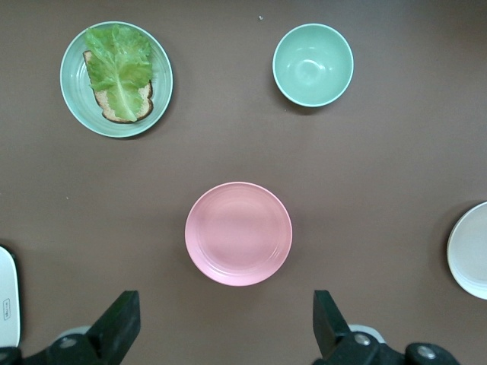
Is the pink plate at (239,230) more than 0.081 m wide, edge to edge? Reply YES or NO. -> YES
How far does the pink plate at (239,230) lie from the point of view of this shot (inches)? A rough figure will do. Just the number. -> 22
